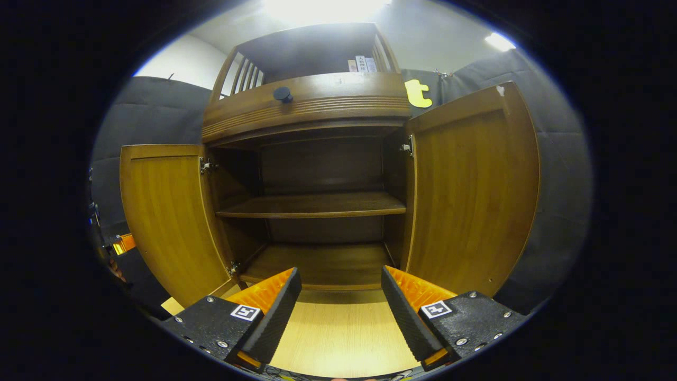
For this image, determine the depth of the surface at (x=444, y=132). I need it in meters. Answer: 0.191
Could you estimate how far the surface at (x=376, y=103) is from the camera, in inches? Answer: 11.7
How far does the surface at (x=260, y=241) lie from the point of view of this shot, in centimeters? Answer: 65.0
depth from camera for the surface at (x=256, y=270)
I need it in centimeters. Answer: 49.3
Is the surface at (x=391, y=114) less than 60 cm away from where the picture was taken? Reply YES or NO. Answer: YES.
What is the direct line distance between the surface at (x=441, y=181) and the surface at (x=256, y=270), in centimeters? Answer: 61.6
